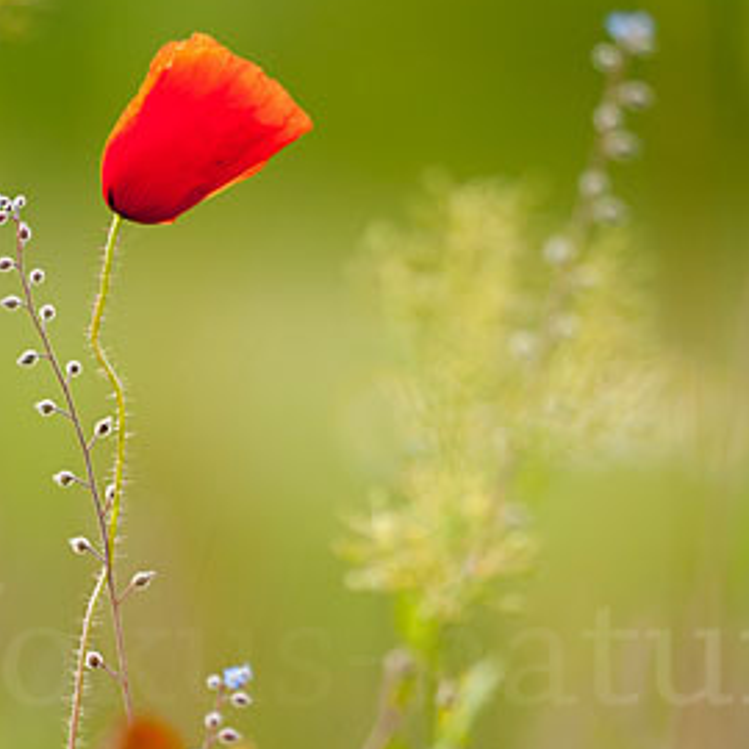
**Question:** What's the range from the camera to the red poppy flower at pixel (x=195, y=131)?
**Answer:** 43.5 centimeters

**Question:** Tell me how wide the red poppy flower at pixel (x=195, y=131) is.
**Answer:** 3.8 centimeters

